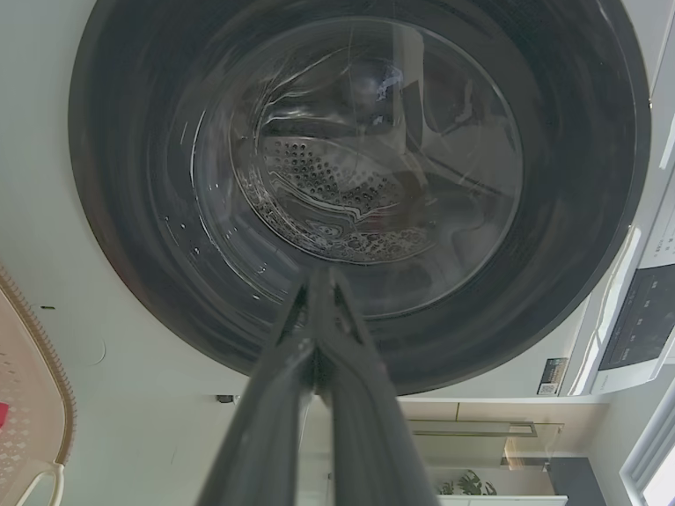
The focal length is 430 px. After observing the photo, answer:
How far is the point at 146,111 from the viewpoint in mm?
340

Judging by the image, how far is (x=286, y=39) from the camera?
338 mm

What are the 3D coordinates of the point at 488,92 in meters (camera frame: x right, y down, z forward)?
(0.115, -0.122, 0.336)

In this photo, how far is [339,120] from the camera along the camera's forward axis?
1.299ft

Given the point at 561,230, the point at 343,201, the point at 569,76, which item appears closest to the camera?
the point at 569,76

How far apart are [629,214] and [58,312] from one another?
0.576 metres

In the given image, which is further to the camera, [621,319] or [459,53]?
[621,319]

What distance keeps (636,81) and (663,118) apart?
0.070 m

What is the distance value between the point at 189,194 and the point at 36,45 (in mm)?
168

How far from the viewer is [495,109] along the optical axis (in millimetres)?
343

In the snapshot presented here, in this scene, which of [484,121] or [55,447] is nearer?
[484,121]

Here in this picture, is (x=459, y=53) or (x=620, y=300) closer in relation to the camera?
(x=459, y=53)

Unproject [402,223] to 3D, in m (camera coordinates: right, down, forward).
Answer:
(0.066, -0.029, 0.443)

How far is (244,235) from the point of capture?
440mm

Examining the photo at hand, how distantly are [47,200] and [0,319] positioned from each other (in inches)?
4.79

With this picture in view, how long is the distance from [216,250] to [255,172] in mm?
87

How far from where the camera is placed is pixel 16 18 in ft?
1.065

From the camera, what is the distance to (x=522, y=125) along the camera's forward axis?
339 millimetres

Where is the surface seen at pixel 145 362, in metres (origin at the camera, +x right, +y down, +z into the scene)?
(-0.240, 0.137, 0.522)

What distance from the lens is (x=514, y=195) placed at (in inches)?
14.75

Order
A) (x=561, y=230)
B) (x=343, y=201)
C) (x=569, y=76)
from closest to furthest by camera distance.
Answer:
(x=569, y=76), (x=561, y=230), (x=343, y=201)

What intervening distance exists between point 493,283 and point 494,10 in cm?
23.1

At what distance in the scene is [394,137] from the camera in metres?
0.397
